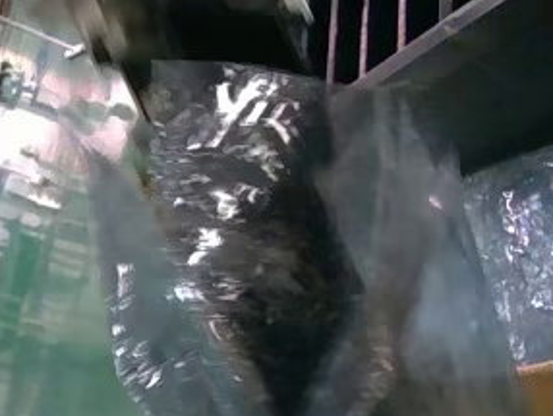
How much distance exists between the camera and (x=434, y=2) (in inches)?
22.51

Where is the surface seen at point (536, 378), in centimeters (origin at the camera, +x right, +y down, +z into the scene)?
(10.6, 7.0, 30.9)

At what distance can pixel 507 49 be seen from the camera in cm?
43.3

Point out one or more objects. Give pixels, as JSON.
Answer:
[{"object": "packaging", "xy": [339, 411]}]

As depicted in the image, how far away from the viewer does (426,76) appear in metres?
0.464

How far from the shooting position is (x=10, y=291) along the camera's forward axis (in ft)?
17.646

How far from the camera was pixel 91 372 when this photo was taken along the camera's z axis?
11.764 ft

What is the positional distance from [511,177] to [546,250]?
0.210 feet

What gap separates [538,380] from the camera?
1.014 feet

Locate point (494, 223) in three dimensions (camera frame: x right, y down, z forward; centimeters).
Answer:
(14.8, 1.2, 53.0)

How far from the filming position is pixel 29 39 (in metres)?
6.822

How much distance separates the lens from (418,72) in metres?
0.463
